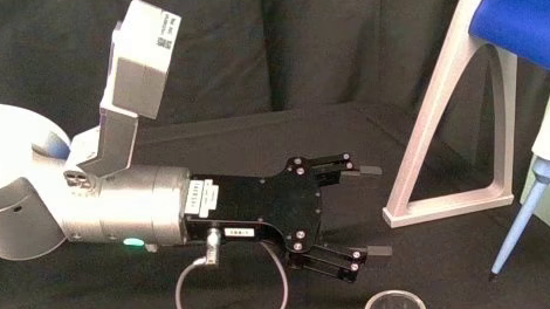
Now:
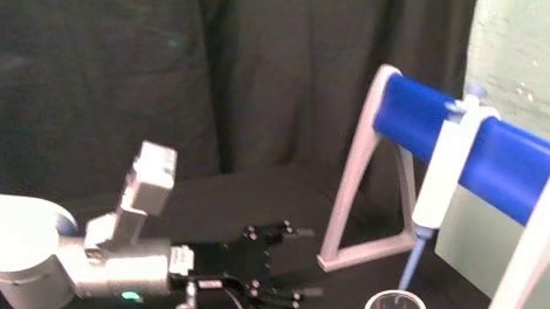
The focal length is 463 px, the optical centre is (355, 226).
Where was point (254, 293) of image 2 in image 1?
[298, 247]
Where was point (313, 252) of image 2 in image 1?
[377, 202]
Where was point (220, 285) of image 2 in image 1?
[253, 234]
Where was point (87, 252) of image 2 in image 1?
[67, 176]
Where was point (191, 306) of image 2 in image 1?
[212, 260]
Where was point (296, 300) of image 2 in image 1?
[355, 260]
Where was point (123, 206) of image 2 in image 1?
[104, 104]
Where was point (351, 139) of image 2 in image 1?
[425, 76]
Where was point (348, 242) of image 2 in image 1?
[420, 194]
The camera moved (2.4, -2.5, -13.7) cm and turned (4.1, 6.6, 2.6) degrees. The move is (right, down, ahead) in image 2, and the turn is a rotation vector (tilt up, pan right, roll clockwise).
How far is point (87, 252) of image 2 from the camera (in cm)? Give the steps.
Match in image 1: (67, 176)
Lens distortion: small
Corrected for the turn = (67, 176) rotated by (-4.1, -6.6, -2.6) degrees = (-13, 222)
Disparity in x = -13 - 87 = -100 px
Pixels from centre = -13 - 355 = -368 px
Depth = (focal length · move right - pixels from centre · move ahead) / disparity = (463 · 2.4 - (-368) · (-13.7)) / (-100) = (1111.2 - 5041.6) / (-100) = -3930.4 / (-100) = 39.3 cm
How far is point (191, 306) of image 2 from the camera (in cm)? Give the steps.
Match in image 1: (212, 260)
Lens distortion: small
Corrected for the turn = (212, 260) rotated by (-4.1, -6.6, -2.6) degrees = (152, 304)
Disparity in x = 152 - 191 = -39 px
Pixels from centre = 152 - 355 = -203 px
Depth = (focal length · move right - pixels from centre · move ahead) / disparity = (463 · 2.4 - (-203) · (-13.7)) / (-39) = (1111.2 - 2781.1) / (-39) = -1669.9 / (-39) = 42.8 cm
